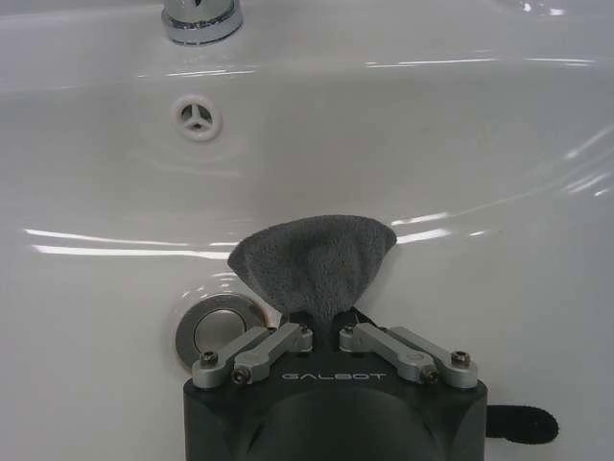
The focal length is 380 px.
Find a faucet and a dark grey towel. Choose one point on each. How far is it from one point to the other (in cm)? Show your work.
Faucet: pixel (193, 21), depth ≈ 23.4 cm
Dark grey towel: pixel (286, 256), depth ≈ 19.0 cm
Offset across the image ≈ 15.7 cm
Depth offset = 23.4 - 19.0 = 4.4 cm
Distance = √(offset across the image² + depth offset²) = √(15.7² + 4.4²) = 16.3 cm
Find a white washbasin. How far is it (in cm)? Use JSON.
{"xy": [448, 120], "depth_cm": 21.4}
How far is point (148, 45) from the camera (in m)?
0.244
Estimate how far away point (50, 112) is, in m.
0.232
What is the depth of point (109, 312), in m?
0.251
